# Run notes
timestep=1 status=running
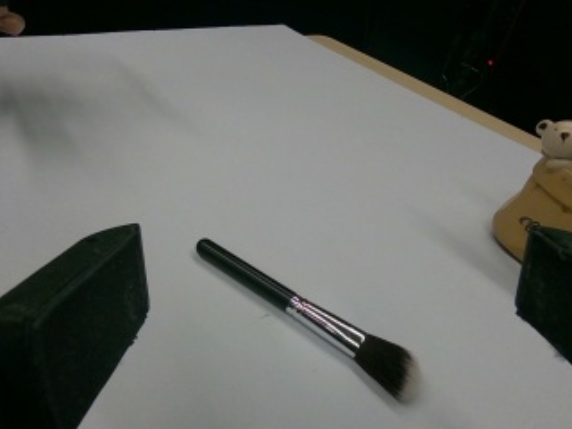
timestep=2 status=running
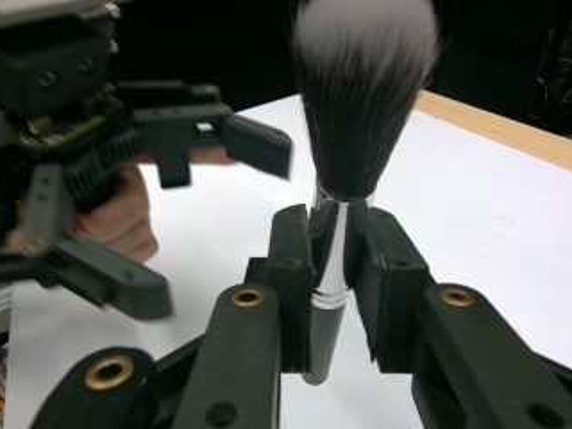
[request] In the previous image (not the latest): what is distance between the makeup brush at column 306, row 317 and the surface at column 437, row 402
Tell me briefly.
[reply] 7.9 centimeters
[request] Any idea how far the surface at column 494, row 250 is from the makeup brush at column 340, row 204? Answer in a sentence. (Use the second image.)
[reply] The distance is about 26.7 centimeters.
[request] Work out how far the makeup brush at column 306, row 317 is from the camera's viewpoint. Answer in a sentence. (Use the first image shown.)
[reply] It's about 21.7 centimeters away.
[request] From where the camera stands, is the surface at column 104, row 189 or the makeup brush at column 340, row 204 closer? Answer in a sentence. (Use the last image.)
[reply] That would be the makeup brush at column 340, row 204.
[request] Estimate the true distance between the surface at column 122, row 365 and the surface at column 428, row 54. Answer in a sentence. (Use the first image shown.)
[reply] My estimate is 187.1 centimeters.
